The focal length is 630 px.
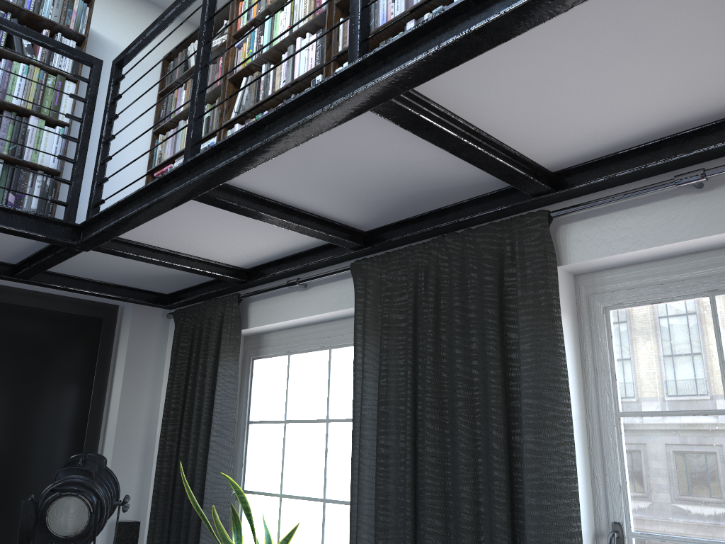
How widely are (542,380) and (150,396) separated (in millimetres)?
2652

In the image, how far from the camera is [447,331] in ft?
7.36

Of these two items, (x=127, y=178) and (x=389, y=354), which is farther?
(x=127, y=178)

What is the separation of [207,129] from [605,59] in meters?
2.60

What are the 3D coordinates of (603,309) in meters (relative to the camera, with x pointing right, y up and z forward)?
(0.79, -0.20, 2.06)

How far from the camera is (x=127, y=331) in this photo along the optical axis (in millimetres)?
3778

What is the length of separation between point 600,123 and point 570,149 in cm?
16

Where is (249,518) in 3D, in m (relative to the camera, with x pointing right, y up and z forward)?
(-0.53, -1.27, 2.92)

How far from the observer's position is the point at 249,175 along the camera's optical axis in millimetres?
2162

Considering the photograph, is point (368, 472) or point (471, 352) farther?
point (368, 472)

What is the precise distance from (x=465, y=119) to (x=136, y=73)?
10.1ft

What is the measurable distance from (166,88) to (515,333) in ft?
10.0

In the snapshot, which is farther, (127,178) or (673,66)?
(127,178)

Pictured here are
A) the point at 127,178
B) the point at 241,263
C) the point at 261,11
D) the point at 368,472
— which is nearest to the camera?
the point at 368,472

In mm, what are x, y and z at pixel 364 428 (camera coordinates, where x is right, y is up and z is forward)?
(9, -686, 2365)

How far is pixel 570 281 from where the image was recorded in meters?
2.14

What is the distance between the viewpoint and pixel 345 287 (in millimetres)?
2827

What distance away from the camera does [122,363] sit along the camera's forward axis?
3.73 m

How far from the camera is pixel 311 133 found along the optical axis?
5.58 feet

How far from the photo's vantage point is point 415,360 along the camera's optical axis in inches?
90.4

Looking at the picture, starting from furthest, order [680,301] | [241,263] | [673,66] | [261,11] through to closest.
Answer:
[261,11], [241,263], [680,301], [673,66]

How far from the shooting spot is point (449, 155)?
1981mm

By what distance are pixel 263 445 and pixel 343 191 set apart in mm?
1600
